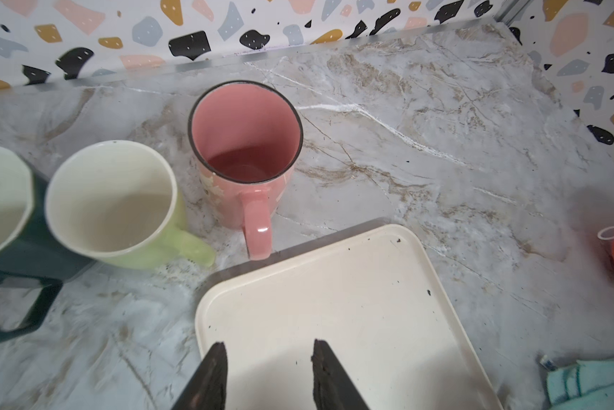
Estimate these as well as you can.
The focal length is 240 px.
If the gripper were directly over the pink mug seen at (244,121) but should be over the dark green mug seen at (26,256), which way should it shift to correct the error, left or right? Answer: left
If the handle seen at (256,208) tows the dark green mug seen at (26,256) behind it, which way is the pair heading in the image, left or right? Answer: right
